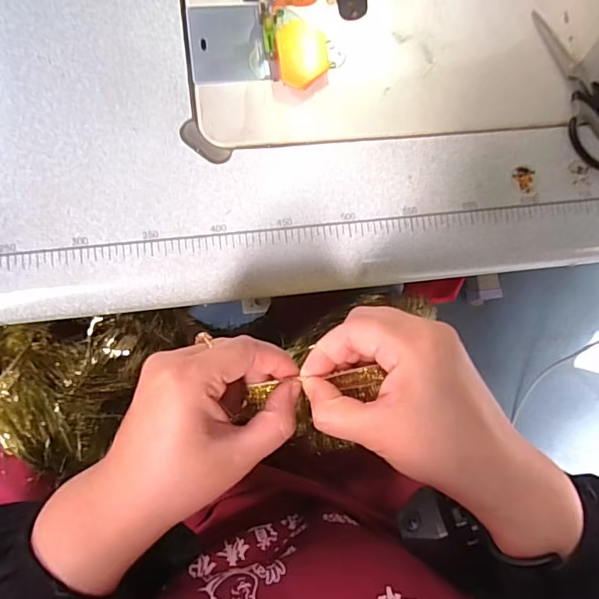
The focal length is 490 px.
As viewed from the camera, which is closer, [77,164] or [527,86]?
[77,164]

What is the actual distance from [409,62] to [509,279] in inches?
31.67

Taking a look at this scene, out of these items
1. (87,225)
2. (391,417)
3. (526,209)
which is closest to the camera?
(391,417)

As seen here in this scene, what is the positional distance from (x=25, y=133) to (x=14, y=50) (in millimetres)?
66

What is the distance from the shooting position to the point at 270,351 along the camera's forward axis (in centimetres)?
26.6

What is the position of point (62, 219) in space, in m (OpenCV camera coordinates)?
(-0.174, -0.059, 0.357)

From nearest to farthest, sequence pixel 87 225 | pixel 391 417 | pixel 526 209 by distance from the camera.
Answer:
pixel 391 417 < pixel 87 225 < pixel 526 209

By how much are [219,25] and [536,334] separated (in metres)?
0.98

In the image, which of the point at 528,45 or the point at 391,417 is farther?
the point at 528,45

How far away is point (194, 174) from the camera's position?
14.68 inches

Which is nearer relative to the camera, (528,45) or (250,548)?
(250,548)

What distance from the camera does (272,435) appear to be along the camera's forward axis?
25.4 centimetres

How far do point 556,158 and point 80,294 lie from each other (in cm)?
39.9

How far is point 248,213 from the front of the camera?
14.72 inches

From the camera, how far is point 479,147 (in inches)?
15.94

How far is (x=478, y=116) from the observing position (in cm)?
40.9

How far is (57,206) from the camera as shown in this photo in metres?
0.36

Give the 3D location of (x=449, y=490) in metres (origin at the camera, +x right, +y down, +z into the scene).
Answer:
(0.074, 0.094, 0.238)

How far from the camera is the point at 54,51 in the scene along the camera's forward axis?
1.219ft

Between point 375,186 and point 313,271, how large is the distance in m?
0.09

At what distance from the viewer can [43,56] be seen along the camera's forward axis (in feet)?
1.22

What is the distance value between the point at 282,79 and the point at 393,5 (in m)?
0.12

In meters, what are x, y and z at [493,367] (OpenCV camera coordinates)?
(0.434, 0.153, 1.085)
